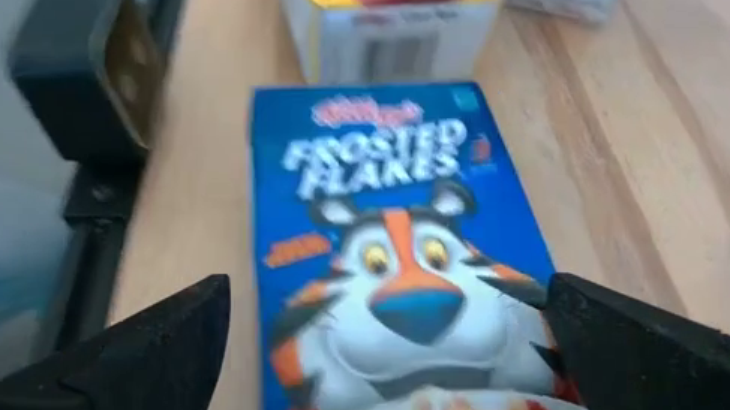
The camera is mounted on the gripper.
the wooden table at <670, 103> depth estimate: 22 cm
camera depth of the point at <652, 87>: 22 cm
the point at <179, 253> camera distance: 15 cm
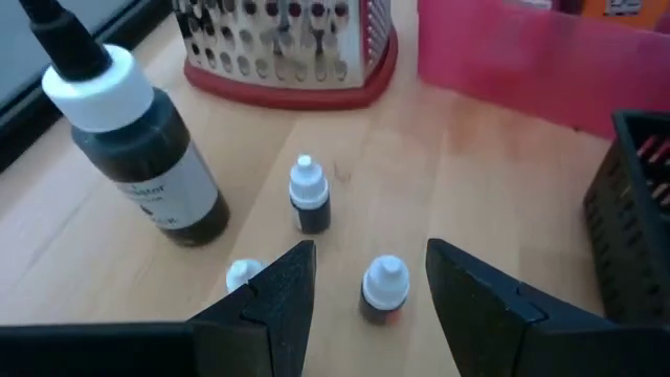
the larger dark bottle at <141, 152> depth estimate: 12 cm
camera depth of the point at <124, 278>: 16 cm
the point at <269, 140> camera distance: 21 cm
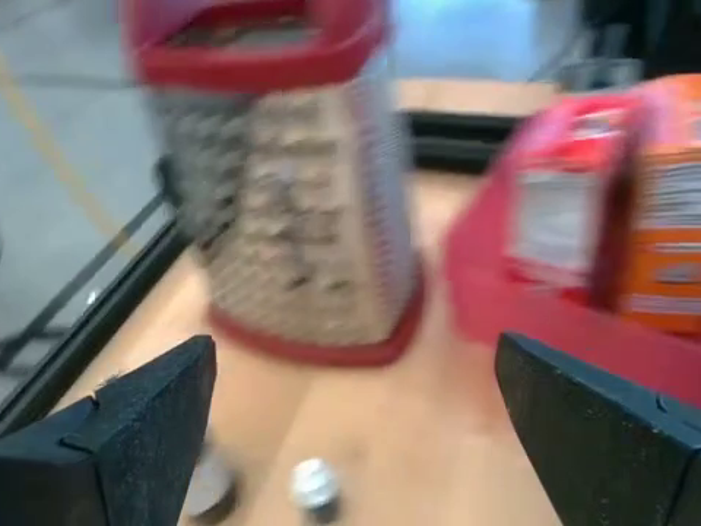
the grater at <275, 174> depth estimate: 22 cm
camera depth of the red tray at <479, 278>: 26 cm
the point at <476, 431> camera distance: 26 cm
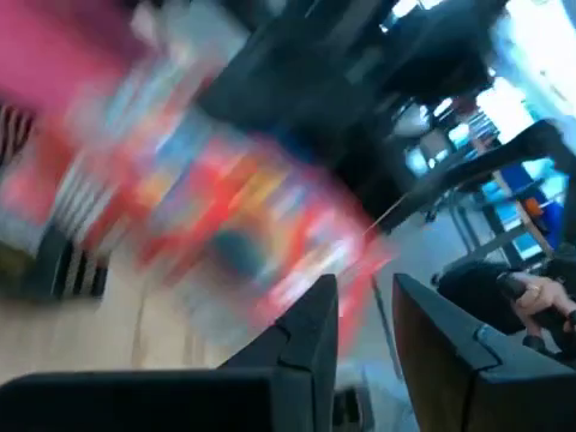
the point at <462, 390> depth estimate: 6 cm
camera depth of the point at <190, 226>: 13 cm
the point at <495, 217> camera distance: 349 cm
